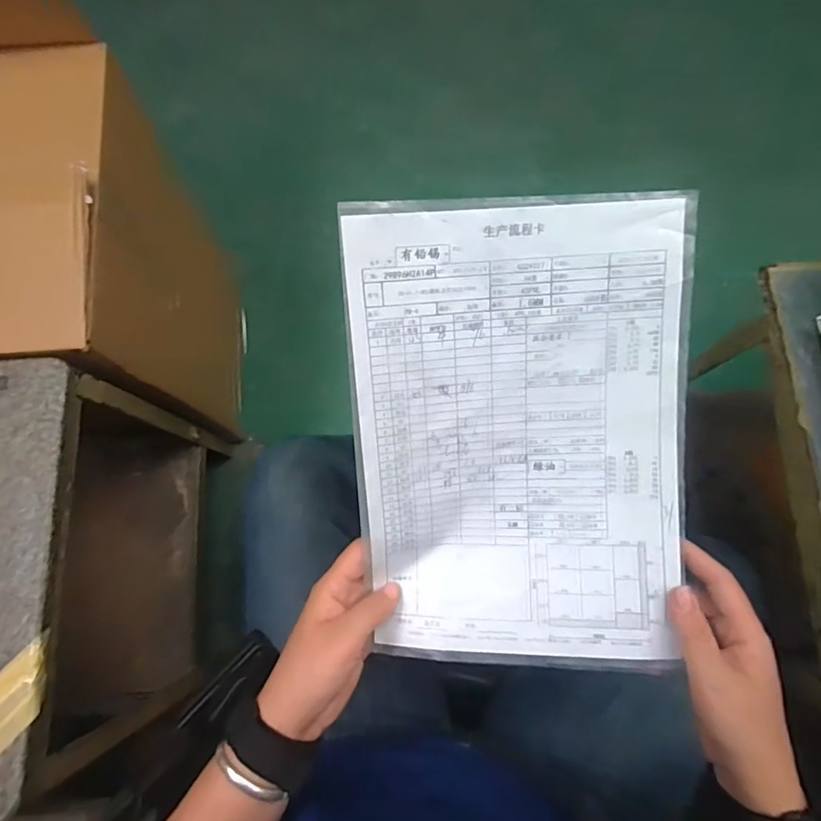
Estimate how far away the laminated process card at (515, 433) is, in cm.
33.5
